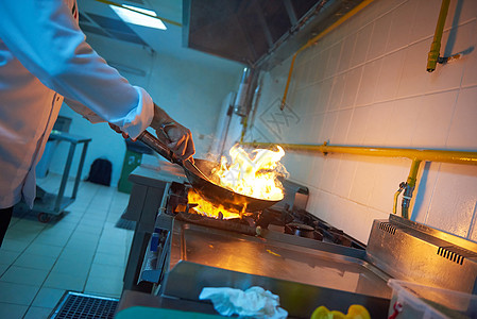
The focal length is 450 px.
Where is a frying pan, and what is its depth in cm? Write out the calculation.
Location: (205, 181)
Opposite edges: (138, 136), (260, 210)
Size in the image = √((260 − 138)² + (210 − 136)²) = 143 px
Real size ≈ 44.4 cm
Distance from the camera = focal length × real size ÷ size in the image = 450 × 44.4 ÷ 143 = 139.7 cm
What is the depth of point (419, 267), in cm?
118.8
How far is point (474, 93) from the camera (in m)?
1.28
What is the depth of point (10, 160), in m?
1.33
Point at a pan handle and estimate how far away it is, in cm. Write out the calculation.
Location: (158, 147)
Opposite edges: (140, 134), (182, 165)
Size in the image = √((182 − 140)² + (165 − 134)²) = 52 px
Real size ≈ 15.1 cm
Distance from the camera = focal length × real size ÷ size in the image = 450 × 15.1 ÷ 52 = 130.7 cm
